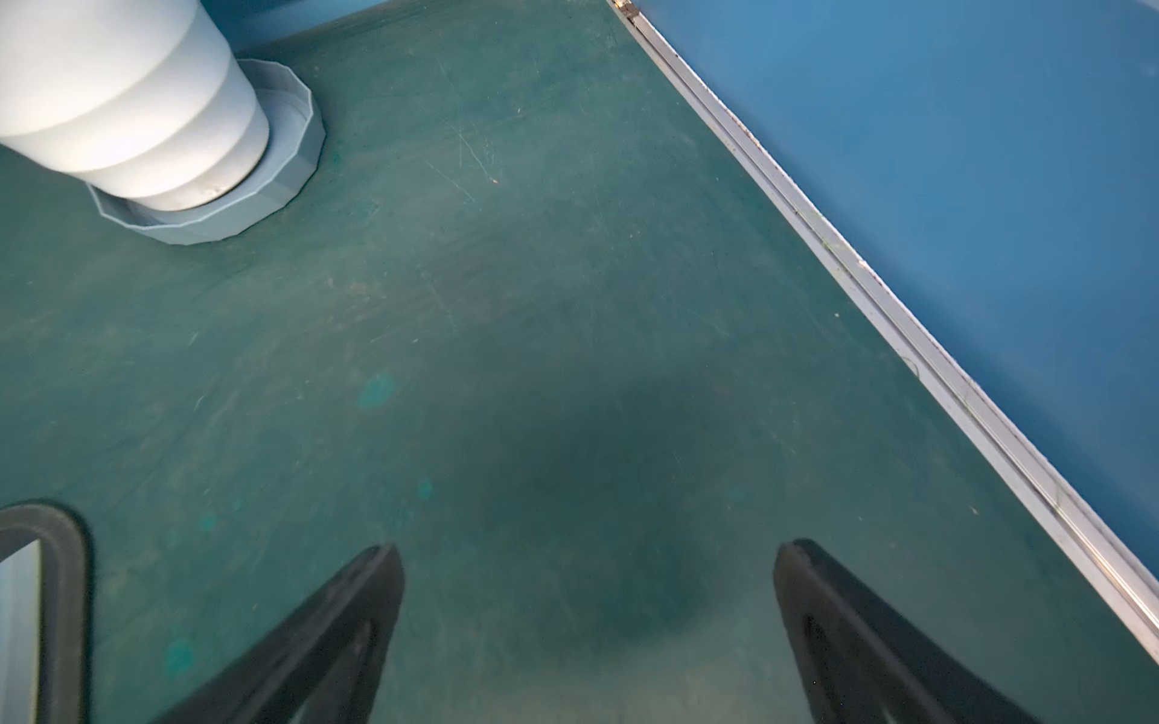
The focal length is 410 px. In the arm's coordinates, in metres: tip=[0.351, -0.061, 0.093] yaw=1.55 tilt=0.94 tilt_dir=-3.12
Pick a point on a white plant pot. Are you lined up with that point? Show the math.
White plant pot: at (125, 95)
Going straight down, the gripper lands at: (597, 585)
Error right in the image: about -0.210 m
Error up in the image: about 0.180 m
Image right, in the arm's axes = (cos(yaw), sin(yaw)) = (cos(1.55), sin(1.55)) = (0.021, 1.000)
Image up, in the arm's axes = (-sin(yaw), cos(yaw)) = (-1.000, 0.021)
Move = error right * image right + error up * image up = -0.210 * (0.021, 1.000) + 0.180 * (-1.000, 0.021) = (-0.184, -0.206) m
New position = tip + move = (0.351, -0.061) + (-0.184, -0.206) = (0.167, -0.267) m
Distance to move = sqrt((-0.184)^2 + (-0.206)^2) = 0.276 m
Lined up (within 0.02 m)? 0.276 >= 0.02, so no
